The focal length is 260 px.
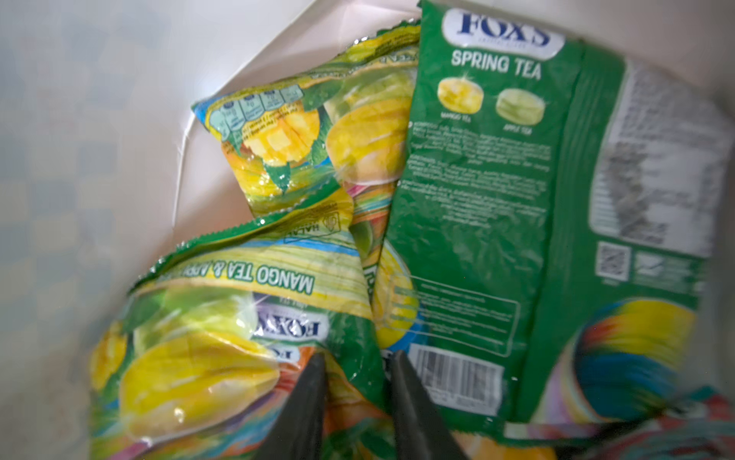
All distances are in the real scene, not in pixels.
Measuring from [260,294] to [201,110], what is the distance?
0.075 metres

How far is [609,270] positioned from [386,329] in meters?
0.085

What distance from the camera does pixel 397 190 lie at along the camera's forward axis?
102 mm

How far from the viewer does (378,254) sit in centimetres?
10.4

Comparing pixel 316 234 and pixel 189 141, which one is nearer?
pixel 316 234

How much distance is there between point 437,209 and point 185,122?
0.115 m

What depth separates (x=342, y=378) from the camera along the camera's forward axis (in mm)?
86

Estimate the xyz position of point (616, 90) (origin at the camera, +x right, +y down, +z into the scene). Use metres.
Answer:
(0.095, -0.043, 0.094)

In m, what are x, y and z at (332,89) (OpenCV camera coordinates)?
(-0.010, -0.050, 0.108)

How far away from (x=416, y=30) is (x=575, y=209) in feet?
0.309

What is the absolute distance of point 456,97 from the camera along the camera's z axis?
9.8 centimetres

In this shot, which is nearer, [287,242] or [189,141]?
[287,242]

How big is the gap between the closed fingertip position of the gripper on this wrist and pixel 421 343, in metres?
0.028

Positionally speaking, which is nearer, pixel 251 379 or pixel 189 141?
pixel 251 379

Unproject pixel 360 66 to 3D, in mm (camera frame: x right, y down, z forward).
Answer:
(1, -63, 114)

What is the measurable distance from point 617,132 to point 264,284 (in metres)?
0.137

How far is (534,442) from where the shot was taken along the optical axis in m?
0.104

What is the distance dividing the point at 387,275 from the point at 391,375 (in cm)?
3.2

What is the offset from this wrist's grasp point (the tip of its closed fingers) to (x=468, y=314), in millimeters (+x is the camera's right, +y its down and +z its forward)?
(45, -15, 6)

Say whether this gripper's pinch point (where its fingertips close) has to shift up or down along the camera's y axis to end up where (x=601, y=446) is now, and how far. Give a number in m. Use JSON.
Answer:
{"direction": "down", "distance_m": 0.037}

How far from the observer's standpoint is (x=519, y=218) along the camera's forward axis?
9.7 cm

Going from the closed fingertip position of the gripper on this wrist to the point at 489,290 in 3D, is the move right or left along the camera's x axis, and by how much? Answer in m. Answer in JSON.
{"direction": "right", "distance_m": 0.052}

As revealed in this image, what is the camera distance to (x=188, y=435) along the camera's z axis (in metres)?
0.086

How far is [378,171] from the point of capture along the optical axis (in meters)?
0.104

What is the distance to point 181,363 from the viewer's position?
0.087 meters
